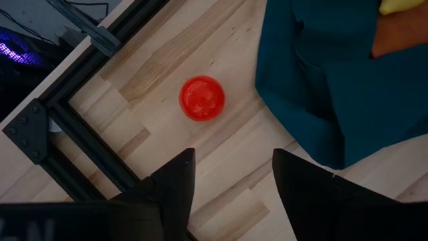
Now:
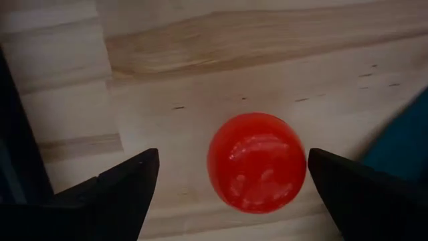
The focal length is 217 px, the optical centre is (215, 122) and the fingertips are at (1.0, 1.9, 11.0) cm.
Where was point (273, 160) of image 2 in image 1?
[203, 90]
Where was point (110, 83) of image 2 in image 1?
[130, 107]
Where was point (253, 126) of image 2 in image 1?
[189, 82]
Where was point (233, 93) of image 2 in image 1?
[181, 79]
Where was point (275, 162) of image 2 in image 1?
[204, 91]
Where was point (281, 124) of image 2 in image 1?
[201, 76]
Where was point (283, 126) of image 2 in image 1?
[202, 76]
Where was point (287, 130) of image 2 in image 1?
[205, 77]
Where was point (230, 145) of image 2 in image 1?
[183, 95]
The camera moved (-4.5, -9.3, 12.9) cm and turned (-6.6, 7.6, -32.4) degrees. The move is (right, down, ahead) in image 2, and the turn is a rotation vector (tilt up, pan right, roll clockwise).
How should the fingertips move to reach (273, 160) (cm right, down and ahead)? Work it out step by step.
In image 1: (203, 90)
Lens distortion: small
Without the rotation = (203, 90) rotated by (6.6, -7.6, 32.4) degrees = (202, 55)
Parallax in y = 55 - 160 = -105 px
Pixels from centre = 55 - 122 = -67 px
Depth = (focal length · move down - pixels from centre · move ahead) / parallax = (217 · (-9.3) - (-67) · 12.9) / (-105) = (-2018.1 - (-864.3)) / (-105) = -1153.8 / (-105) = 11.0 cm
Right of the camera = (x - centre x) · depth / focal length = (273 - 215) · 11.0 / 217 = 2.9 cm
Down from the camera = (y - centre y) · depth / focal length = (160 - 122) · 11.0 / 217 = 1.9 cm
Offset = (right, down, depth) - fingertips = (2.9, 1.9, 11.0) - (1.0, 1.9, 11.0) = (1.9, 0.0, 0.0) cm
Would closing now pinch that exact spot? yes
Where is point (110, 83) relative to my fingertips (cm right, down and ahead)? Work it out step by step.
In image 1: (130, 107)
Lens distortion: small
Without the rotation = (130, 107) rotated by (6.6, -7.6, 32.4) degrees = (124, 25)
Parallax in y = 25 - 83 = -58 px
Pixels from centre = 25 - 122 = -97 px
Depth = (focal length · move down - pixels from centre · move ahead) / parallax = (217 · (-9.3) - (-97) · 12.9) / (-58) = (-2018.1 - (-1251.3)) / (-58) = -766.8 / (-58) = 13.2 cm
Right of the camera = (x - centre x) · depth / focal length = (110 - 215) · 13.2 / 217 = -6.4 cm
Down from the camera = (y - centre y) · depth / focal length = (83 - 122) · 13.2 / 217 = -2.4 cm
Offset = (right, down, depth) - fingertips = (-6.4, -2.4, 13.2) - (1.0, 1.9, 11.0) = (-7.4, -4.3, 2.2) cm
Would closing now pinch that exact spot? no
